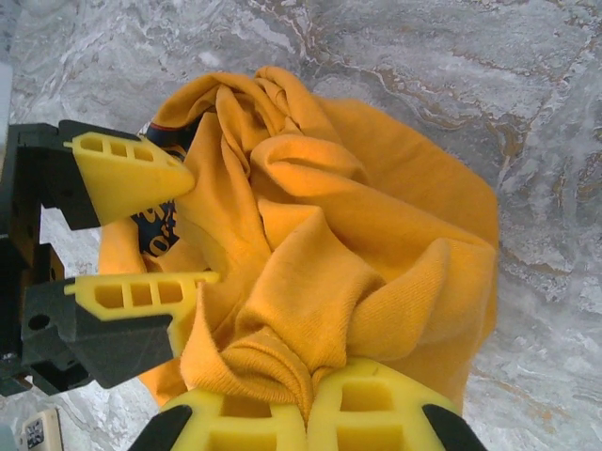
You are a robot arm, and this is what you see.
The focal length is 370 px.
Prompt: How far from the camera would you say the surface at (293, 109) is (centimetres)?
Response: Around 21.6 cm.

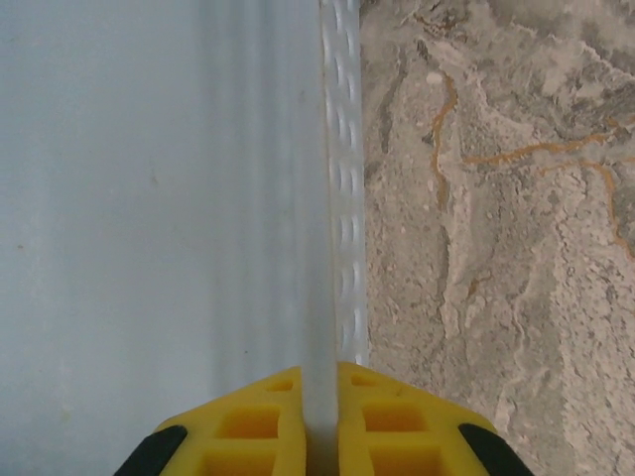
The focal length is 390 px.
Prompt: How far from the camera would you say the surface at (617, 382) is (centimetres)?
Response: Around 11.9 cm.

